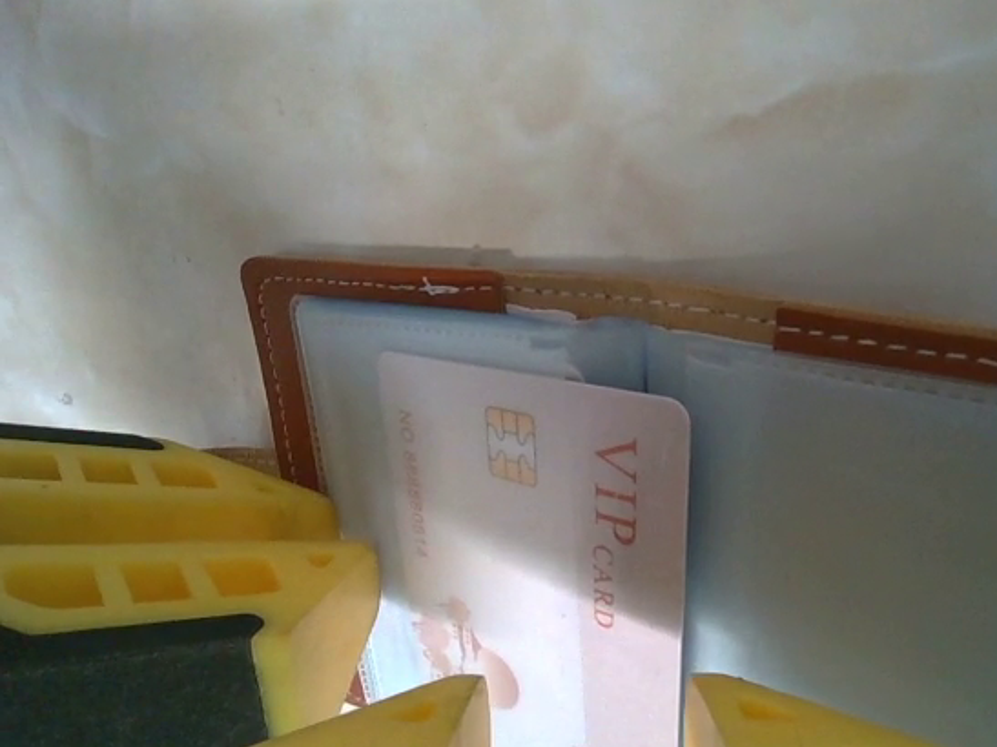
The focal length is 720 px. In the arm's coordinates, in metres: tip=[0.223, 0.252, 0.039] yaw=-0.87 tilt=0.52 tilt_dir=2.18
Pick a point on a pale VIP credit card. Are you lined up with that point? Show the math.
Pale VIP credit card: pixel (540, 489)
Where the gripper would land: (635, 646)
Gap right in the image ~ -0.017 m
Gap up in the image ~ 0.021 m
Image right, in the arm's axes = (cos(yaw), sin(yaw)) = (cos(-0.87), sin(-0.87)) = (0.645, -0.764)
Image up, in the arm's axes = (-sin(yaw), cos(yaw)) = (0.764, 0.645)
Move = gap right * image right + gap up * image up = -0.017 * (0.645, -0.764) + 0.021 * (0.764, 0.645) = (0.005, 0.027) m
Target = tip + move = (0.223, 0.252) + (0.005, 0.027) = (0.228, 0.279) m
Length of the move = sqrt(0.005**2 + 0.027**2) = 0.027 m
Lined up (within 0.02 m)? 0.027 >= 0.02, so no
